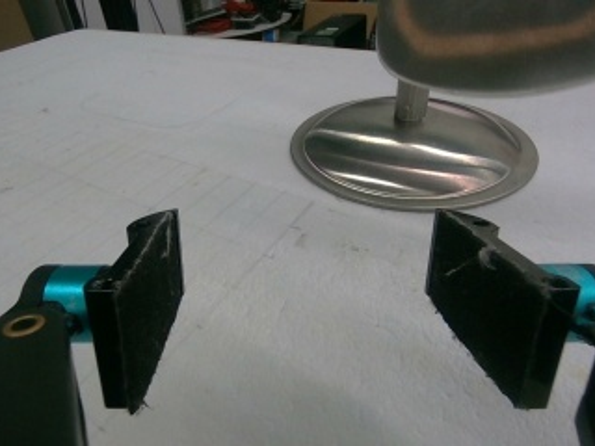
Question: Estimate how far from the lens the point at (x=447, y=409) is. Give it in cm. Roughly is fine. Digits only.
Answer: 13

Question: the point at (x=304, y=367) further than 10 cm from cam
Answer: Yes.

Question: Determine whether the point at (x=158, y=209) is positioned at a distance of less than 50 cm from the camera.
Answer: Yes.

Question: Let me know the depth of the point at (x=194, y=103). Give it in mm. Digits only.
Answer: 345

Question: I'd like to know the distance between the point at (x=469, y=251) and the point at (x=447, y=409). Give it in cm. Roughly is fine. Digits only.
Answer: 7

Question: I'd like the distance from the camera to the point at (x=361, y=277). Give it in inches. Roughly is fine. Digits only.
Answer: 7

